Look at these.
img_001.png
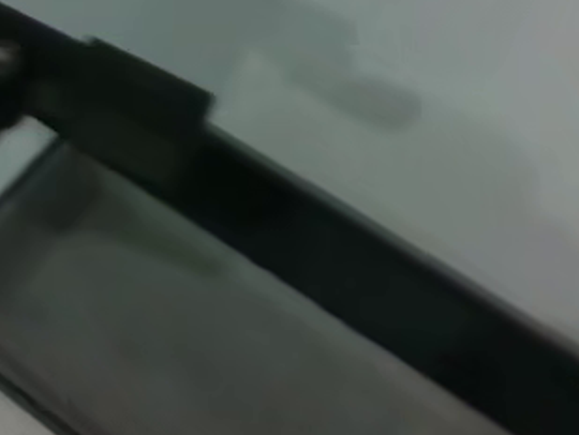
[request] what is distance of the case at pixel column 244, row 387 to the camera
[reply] 26.4 centimeters
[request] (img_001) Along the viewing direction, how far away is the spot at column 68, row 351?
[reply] 26.7 centimeters
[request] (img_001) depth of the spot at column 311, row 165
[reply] 29.2 centimeters
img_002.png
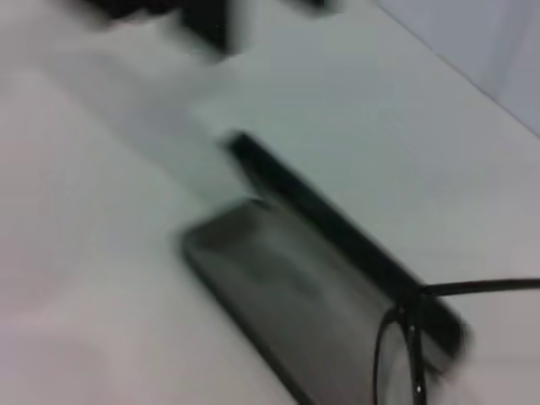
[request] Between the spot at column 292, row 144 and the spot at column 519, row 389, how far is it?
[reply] 21.5 centimeters
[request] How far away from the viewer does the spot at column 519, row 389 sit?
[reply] 28.0 centimeters
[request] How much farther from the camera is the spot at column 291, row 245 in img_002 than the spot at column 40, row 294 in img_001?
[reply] 4.8 centimeters
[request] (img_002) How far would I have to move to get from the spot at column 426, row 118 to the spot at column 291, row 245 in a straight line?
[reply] 18.4 centimeters
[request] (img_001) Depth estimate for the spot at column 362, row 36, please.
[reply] 31.1 centimeters
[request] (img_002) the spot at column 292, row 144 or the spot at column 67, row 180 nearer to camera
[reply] the spot at column 67, row 180
